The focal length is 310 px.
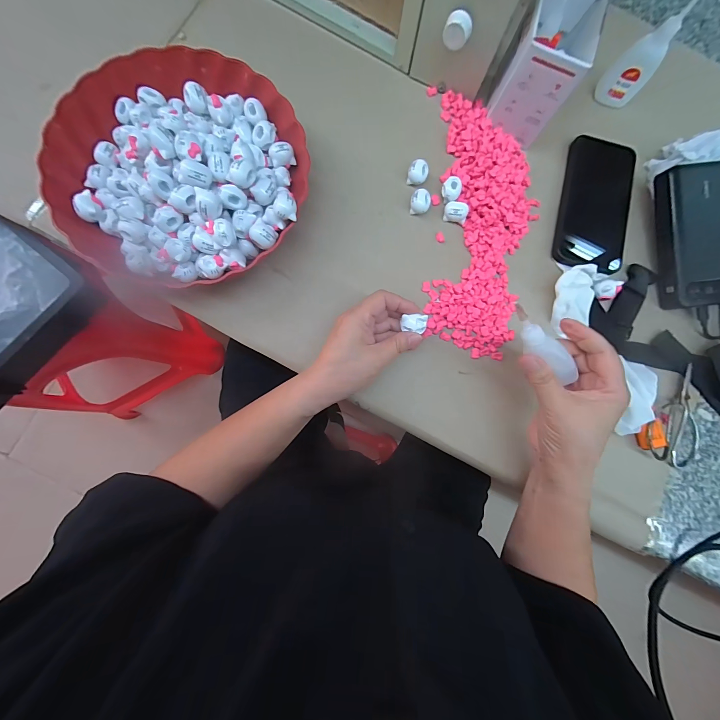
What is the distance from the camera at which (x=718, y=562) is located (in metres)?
0.338

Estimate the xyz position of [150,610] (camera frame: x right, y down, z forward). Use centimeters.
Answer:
(-10.6, 12.7, 15.5)

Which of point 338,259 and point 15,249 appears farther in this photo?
point 15,249

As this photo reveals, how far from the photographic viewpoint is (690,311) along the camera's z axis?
36.4 cm

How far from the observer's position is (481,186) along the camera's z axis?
34.9cm

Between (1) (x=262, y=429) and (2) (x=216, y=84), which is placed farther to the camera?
(2) (x=216, y=84)

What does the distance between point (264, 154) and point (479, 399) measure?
0.348m

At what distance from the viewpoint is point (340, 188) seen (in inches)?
14.02

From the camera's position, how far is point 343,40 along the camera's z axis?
0.367 metres

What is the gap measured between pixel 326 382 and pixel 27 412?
1.392 metres

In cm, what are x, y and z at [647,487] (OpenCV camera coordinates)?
(31.9, 14.1, 34.0)

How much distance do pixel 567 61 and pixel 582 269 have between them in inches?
7.63

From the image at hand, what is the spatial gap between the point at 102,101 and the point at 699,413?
0.738 metres

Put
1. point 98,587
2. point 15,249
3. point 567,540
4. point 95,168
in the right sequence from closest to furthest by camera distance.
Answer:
point 98,587, point 567,540, point 95,168, point 15,249

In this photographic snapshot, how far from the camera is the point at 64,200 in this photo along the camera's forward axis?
0.295 meters

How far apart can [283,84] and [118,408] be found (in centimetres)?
101.0

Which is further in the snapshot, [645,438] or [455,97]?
[455,97]

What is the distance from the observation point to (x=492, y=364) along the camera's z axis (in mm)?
341

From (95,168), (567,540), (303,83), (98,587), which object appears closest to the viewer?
(98,587)

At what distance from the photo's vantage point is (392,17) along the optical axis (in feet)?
1.209

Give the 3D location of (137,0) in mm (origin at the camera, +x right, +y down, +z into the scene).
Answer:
(-282, -457, 388)

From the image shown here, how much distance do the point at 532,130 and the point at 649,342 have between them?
279mm

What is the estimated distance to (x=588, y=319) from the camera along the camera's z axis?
33.5 cm
